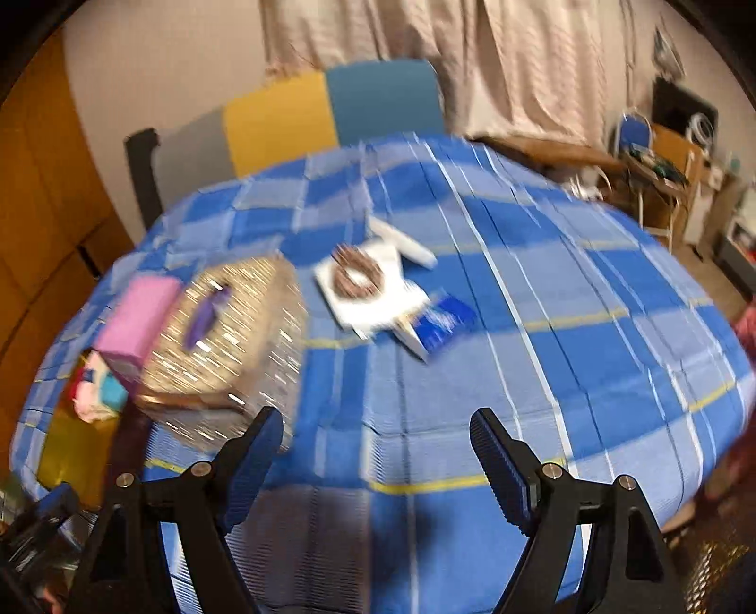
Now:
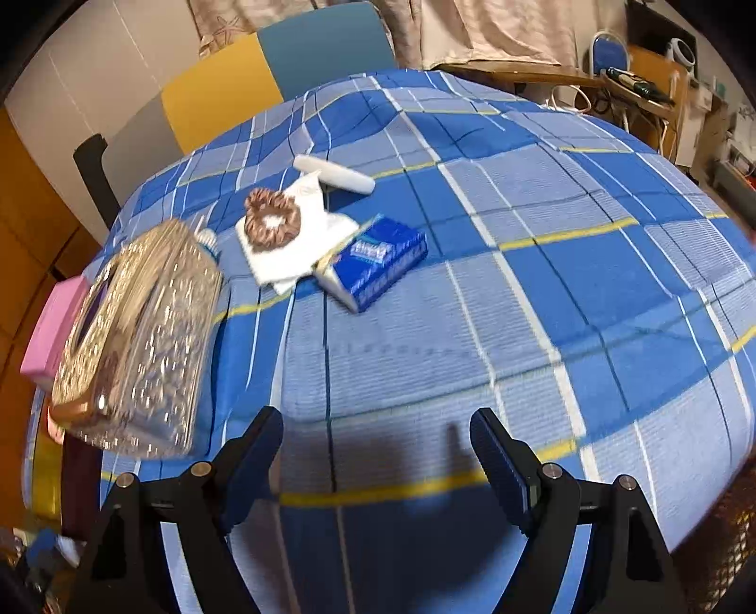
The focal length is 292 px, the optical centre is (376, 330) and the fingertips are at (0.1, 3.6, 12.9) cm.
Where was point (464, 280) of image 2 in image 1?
[499, 347]
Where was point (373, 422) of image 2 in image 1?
[437, 438]
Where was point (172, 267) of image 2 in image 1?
[282, 298]
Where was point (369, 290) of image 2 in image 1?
[437, 347]
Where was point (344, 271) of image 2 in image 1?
[422, 333]
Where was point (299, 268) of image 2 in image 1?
[382, 322]
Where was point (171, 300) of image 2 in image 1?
[284, 327]
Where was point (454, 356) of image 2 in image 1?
[491, 397]
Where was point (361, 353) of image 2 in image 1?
[427, 391]
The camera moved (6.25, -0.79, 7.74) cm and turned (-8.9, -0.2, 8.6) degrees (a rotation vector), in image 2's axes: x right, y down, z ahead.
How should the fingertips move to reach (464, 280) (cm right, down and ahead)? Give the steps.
Same point in image 1: (499, 347)
Lens distortion: too large to triangulate
Depth ≈ 19.8 cm
Right of the camera ≈ 6.3 cm
Down from the camera ≈ -3.5 cm
From the fingertips = (right, down, depth) − fingertips = (6.3, -3.5, 19.8) − (0.1, 3.6, 12.9) = (6.2, -7.1, 6.9) cm
Between the fingers? no
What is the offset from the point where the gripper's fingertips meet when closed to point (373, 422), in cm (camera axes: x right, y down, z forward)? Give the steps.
Same point in image 1: (437, 438)
Lens distortion: too large to triangulate
Depth ≈ 15.8 cm
Right of the camera ≈ -0.2 cm
Down from the camera ≈ 5.2 cm
From the fingertips = (right, down, depth) − fingertips = (-0.2, 5.2, 15.8) − (0.1, 3.6, 12.9) = (-0.3, 1.6, 2.9) cm
Between the fingers? no
